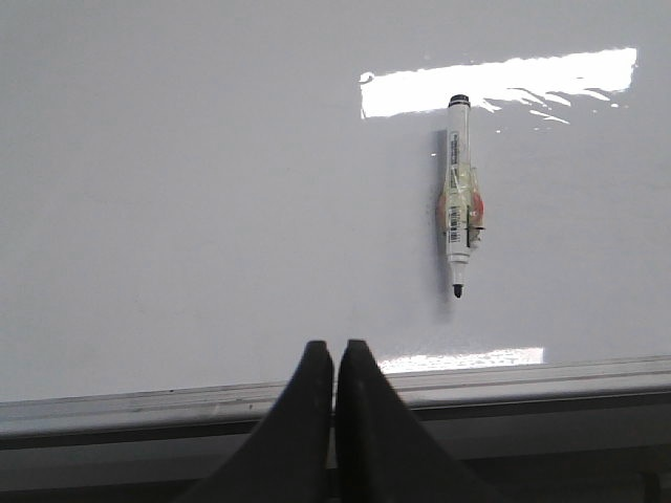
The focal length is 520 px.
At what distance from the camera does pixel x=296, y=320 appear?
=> ~33.1 cm
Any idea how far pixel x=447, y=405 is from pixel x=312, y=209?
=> ~15.1 cm
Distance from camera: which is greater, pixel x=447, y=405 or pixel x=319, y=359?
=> Pixel x=447, y=405
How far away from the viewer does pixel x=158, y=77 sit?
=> ~38.3 cm
